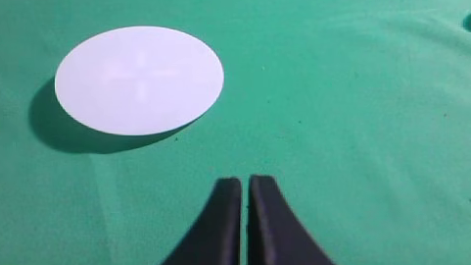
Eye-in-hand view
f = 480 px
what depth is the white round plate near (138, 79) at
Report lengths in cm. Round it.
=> 35
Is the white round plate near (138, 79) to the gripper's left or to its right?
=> left
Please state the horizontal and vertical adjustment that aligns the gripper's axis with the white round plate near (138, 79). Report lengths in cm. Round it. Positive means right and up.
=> [-8, -5]
